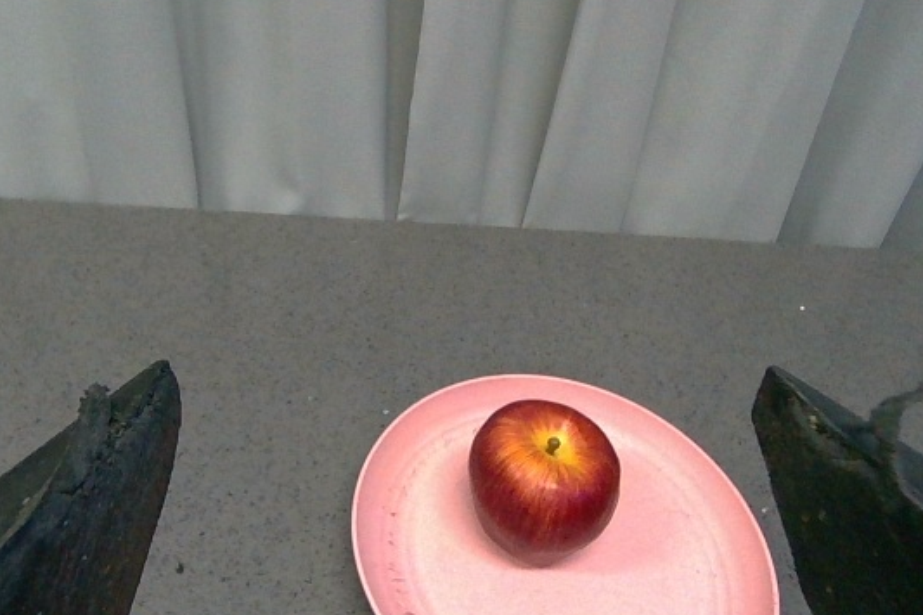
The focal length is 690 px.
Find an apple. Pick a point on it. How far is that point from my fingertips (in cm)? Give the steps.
Where the fingertips would meet: at (467, 387), depth ≈ 10.2 cm
Apple: at (542, 463), depth ≈ 35.6 cm
Forward = object depth − fingertip depth = 35.6 − 10.2 = 25.4 cm
Right of the fingertips ≈ 6.5 cm
Down from the fingertips ≈ 8.5 cm
Total distance = √(forward² + right² + down²) = √(25.4² + 6.5² + 8.5²) = 27.6 cm
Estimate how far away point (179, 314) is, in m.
0.555
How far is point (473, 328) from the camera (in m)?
0.565
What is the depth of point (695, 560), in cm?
38.5
